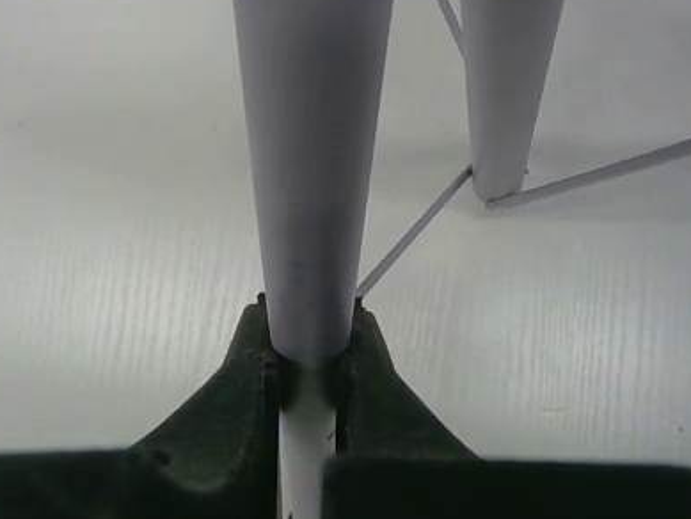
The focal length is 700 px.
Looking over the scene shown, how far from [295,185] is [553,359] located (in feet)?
0.742

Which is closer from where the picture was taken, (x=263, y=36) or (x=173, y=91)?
(x=263, y=36)

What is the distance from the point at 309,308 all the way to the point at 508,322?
7.84 inches

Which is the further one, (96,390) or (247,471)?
(96,390)

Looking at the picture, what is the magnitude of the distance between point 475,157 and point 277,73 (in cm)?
20.4

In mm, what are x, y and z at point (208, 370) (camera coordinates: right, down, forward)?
(-60, 49, 309)

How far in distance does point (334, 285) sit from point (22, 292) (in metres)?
0.270

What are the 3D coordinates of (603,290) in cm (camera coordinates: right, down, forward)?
(10.6, 1.3, 28.7)

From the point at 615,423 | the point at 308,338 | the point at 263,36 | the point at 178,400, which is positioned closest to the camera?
the point at 263,36

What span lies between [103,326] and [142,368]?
0.027 meters

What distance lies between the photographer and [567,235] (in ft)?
0.956

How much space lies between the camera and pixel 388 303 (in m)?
0.300

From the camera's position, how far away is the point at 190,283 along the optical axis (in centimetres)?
31.5

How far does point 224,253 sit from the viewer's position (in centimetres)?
31.5

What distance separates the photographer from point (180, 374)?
311 mm

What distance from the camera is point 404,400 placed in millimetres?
96

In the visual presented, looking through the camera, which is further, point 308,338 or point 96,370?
point 96,370

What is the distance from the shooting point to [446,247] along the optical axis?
299mm

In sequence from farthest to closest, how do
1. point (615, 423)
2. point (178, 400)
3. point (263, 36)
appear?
point (178, 400) → point (615, 423) → point (263, 36)

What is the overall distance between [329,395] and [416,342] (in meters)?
0.201

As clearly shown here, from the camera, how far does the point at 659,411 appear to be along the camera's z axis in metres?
0.278

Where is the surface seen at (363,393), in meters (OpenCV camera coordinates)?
(0.002, 0.019, 0.098)

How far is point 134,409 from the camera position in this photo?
12.30 inches
